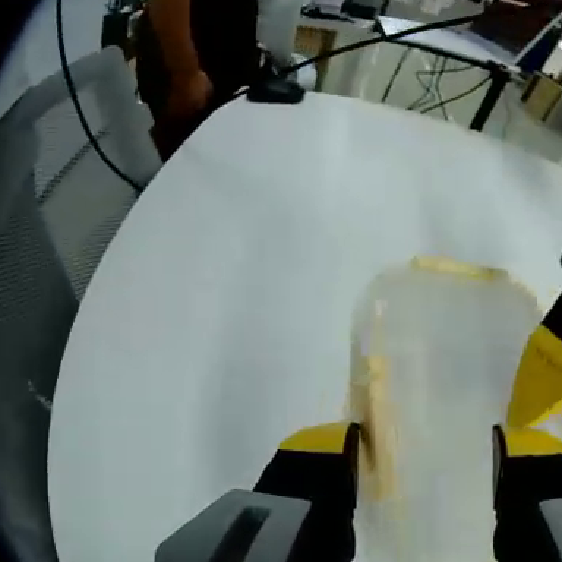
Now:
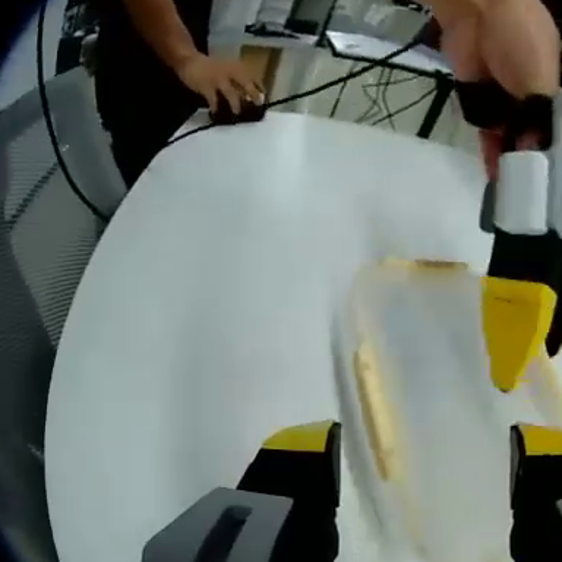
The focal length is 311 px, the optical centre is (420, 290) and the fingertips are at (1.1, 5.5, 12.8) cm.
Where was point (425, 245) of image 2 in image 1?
[465, 247]
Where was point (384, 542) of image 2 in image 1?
out of view
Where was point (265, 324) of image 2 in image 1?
[287, 317]
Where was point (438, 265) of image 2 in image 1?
[476, 270]
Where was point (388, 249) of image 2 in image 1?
[425, 248]
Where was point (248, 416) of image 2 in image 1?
[261, 415]
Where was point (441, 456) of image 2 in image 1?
[442, 478]
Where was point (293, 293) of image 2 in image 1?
[319, 286]
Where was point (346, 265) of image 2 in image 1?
[378, 262]
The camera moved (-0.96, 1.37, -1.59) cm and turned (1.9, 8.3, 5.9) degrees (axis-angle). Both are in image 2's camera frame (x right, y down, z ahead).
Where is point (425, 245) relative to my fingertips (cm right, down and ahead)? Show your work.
In image 1: (465, 247)
Lens distortion: small
Corrected for the turn = (465, 247) rotated by (-1.9, -8.3, -5.9) degrees = (416, 256)
Parallax in y = 256 - 245 = 11 px
Pixels from centre = 256 - 290 = -34 px
Depth = (focal length * move down - pixels from centre * move ahead) / parallax = (311 * 1.37 - (-34) * (-1.59)) / 11 = (426.07 - 54.06) / 11 = 372.01 / 11 = 33.8 cm
Right of the camera = (x - centre x) * depth / focal length = (425 - 420) * 33.8 / 311 = 0.5 cm
Down from the camera = (y - centre y) * depth / focal length = (245 - 290) * 33.8 / 311 = -4.9 cm
From the fingertips = (right, down, depth) - fingertips = (0.5, -4.9, 33.8) - (1.1, 5.5, 12.8) = (-0.6, -10.4, 21.0) cm
Between the fingers? no
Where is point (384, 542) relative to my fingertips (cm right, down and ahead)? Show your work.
In image 1: out of view, so can't triangulate
Depth by eye: about 13.6 cm
Right of the camera: about -2.1 cm
Down from the camera: about 14.7 cm
From the fingertips = (right, down, depth) - fingertips = (-2.1, 14.7, 13.6) - (1.1, 5.5, 12.8) = (-3.2, 9.2, 0.8) cm
Between the fingers? no
